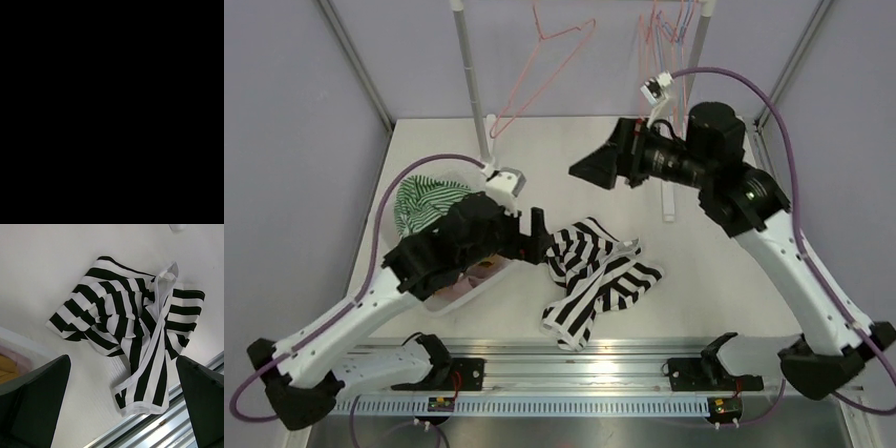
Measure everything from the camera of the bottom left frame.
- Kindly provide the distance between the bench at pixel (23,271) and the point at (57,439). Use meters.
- roughly 0.332 m
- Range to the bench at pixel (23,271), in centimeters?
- roughly 37.2 cm
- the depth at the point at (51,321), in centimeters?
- roughly 34.2 cm
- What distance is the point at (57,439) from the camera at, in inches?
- roughly 13.6 in
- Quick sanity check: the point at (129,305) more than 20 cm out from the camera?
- yes
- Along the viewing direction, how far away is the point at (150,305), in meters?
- roughly 0.341 m
